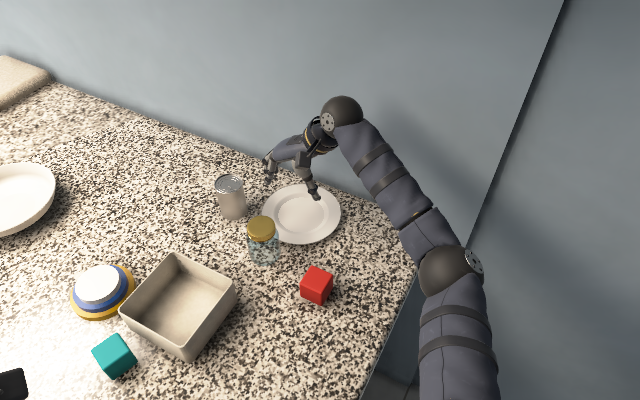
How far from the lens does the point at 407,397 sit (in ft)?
5.389

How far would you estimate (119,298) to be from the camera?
858 millimetres

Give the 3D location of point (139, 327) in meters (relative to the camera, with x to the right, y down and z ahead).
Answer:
(-0.315, 0.223, 0.783)

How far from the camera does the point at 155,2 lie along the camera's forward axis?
38.07 inches

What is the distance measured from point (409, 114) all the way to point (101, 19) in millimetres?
794

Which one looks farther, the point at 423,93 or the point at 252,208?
the point at 252,208

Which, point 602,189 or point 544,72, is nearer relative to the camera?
point 544,72

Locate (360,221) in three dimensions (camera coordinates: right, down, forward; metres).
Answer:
(0.091, 0.049, 1.013)

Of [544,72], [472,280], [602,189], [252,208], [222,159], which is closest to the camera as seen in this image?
[472,280]

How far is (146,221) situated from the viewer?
101.5 cm

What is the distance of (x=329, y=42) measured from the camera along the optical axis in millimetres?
823

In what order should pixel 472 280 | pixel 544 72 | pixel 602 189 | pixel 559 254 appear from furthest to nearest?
pixel 559 254, pixel 602 189, pixel 544 72, pixel 472 280

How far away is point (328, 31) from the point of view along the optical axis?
0.808 m

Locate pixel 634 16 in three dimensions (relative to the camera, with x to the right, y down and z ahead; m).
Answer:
(0.415, -0.242, 0.592)

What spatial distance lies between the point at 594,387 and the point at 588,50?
36.66 inches

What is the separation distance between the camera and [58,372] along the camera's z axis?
0.786 meters

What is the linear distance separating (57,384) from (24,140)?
729 millimetres

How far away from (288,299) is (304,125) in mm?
382

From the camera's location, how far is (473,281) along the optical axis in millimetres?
612

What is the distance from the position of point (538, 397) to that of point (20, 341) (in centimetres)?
133.5

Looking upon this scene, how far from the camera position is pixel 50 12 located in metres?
1.175

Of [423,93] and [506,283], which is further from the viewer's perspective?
[506,283]

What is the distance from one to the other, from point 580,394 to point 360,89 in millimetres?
1031
